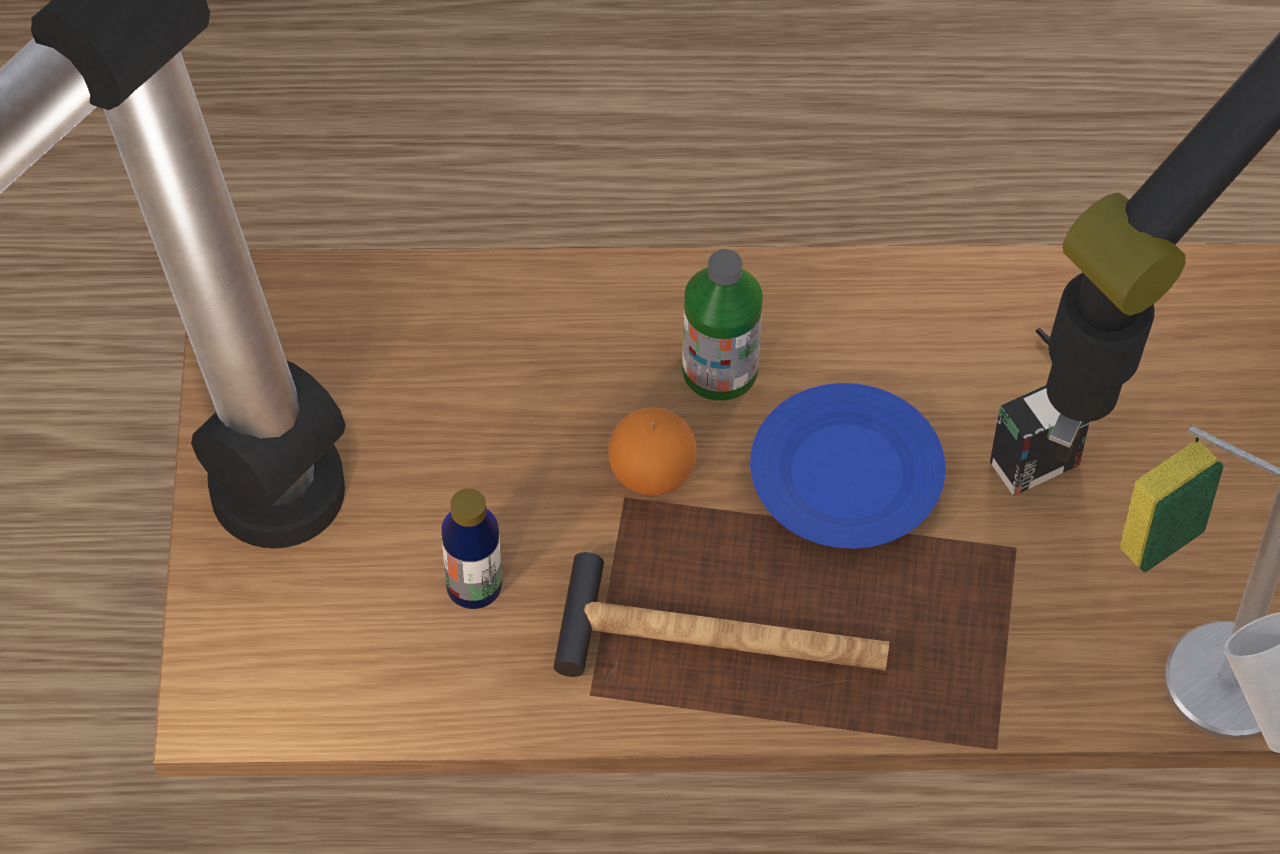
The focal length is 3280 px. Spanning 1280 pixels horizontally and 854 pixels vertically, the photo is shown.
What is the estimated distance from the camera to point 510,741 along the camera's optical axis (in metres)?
2.790

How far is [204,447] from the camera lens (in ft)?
9.253

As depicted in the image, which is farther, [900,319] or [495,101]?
[495,101]

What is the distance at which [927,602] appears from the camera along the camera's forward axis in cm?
286.7

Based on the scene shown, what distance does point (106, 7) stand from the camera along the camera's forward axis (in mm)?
2415

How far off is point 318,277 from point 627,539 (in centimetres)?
40.4

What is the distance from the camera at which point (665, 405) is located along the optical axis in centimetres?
297.7

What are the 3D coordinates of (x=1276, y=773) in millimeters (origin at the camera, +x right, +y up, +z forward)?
(724, -394, 3727)

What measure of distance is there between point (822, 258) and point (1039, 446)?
1.040 feet

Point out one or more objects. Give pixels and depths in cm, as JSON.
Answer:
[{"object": "sponge", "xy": [1171, 505], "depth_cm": 253.9}, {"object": "hammer", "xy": [691, 629], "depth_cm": 282.3}]

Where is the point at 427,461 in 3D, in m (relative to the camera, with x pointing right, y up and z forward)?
(-0.191, -0.031, 2.942)

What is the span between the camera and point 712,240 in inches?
162.50

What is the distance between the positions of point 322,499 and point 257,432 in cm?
12.0

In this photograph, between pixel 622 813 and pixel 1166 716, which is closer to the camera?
pixel 1166 716

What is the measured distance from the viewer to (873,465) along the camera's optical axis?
2.938 m

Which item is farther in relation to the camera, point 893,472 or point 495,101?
point 495,101

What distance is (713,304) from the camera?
2876mm

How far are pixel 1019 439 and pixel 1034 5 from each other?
5.243 feet
